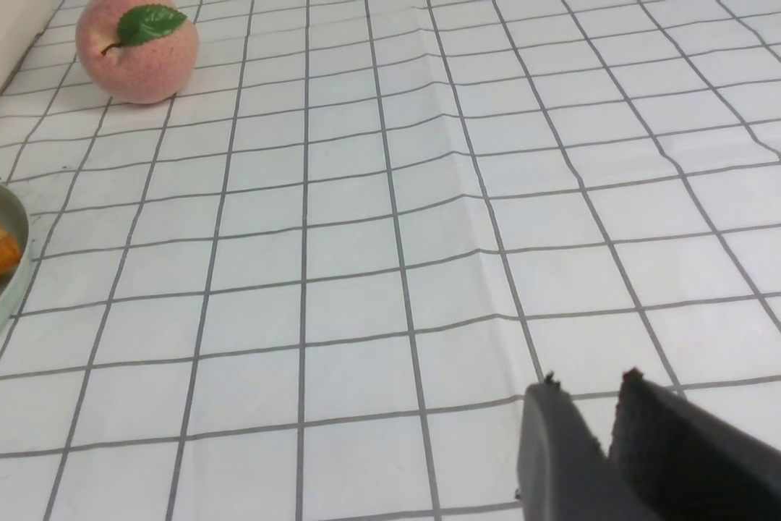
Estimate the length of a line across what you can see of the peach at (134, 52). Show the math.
True size ≈ 7.6 cm
Endpoints: (77, 52), (197, 52)
Size in pixels = 197 - 77 = 120 px
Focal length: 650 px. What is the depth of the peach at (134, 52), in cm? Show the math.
Depth = focal length × true size / size in pixels = 650 × 7.6 / 120 = 41.2 cm
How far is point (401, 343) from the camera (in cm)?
28.0
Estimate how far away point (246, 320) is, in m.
0.30
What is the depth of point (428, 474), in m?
0.24
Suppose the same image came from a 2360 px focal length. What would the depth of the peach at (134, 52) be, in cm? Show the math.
Depth = focal length × true size / size in pixels = 2360 × 7.6 / 120 = 149.5 cm
